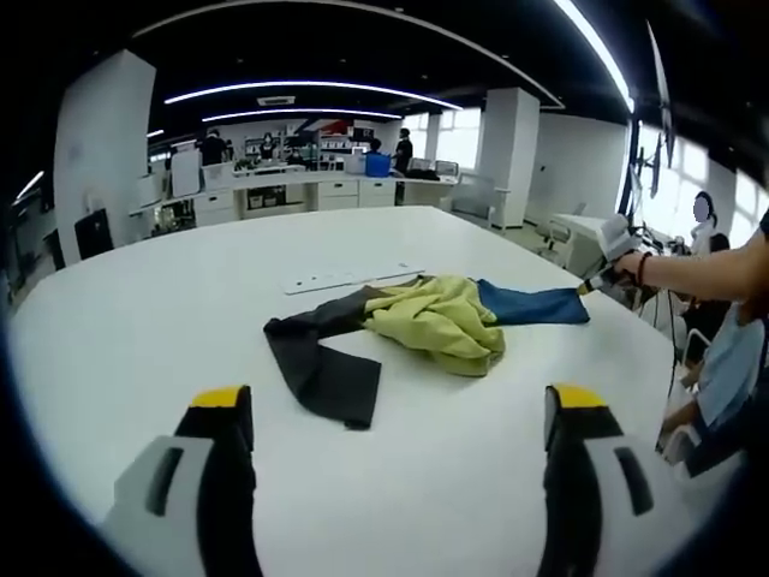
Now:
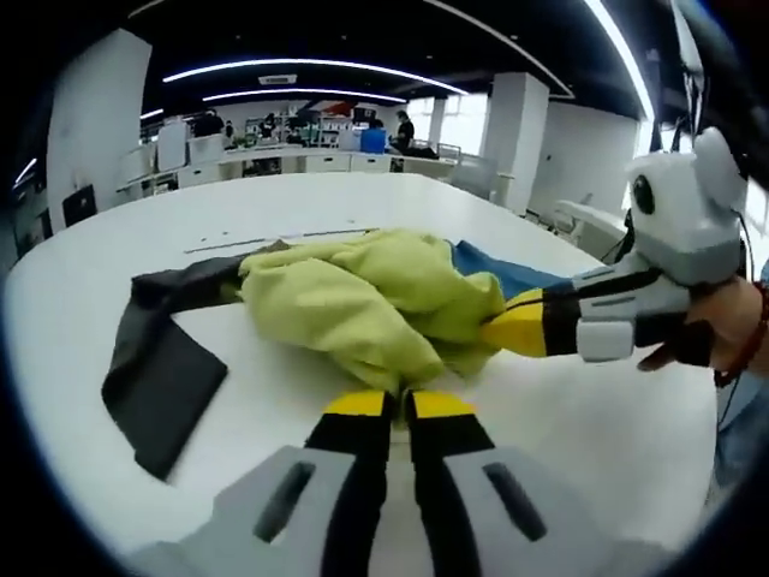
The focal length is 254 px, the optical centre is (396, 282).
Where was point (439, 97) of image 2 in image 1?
[433, 113]
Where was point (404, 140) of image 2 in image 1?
[402, 157]
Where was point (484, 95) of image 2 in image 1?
[478, 109]
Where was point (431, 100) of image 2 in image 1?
[426, 115]
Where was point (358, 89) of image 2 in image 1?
[354, 107]
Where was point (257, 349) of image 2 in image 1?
[391, 354]
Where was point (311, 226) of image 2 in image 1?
[377, 270]
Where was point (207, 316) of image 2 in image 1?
[345, 340]
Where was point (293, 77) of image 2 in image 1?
[292, 98]
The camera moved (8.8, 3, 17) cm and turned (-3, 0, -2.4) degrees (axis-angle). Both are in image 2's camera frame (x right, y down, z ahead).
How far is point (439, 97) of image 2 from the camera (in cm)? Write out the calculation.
Same point in image 1: (433, 113)
Lens distortion: too large to triangulate
Depth by eye ≈ 515.0 cm
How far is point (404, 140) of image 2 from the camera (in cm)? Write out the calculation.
Same point in image 1: (402, 157)
Lens distortion: too large to triangulate
Depth by eye ≈ 401.1 cm
